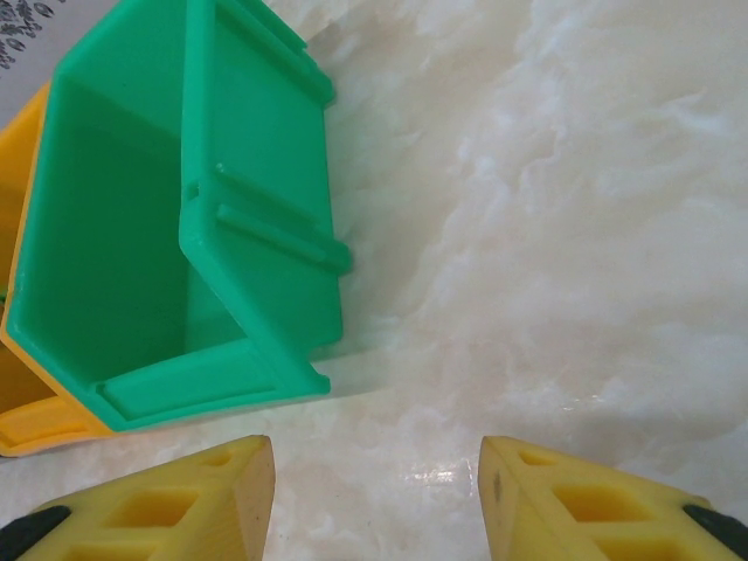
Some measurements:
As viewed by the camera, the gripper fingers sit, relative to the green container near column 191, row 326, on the right.
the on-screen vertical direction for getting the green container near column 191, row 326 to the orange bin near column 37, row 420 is down
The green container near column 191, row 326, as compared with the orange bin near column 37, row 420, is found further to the right in the image.
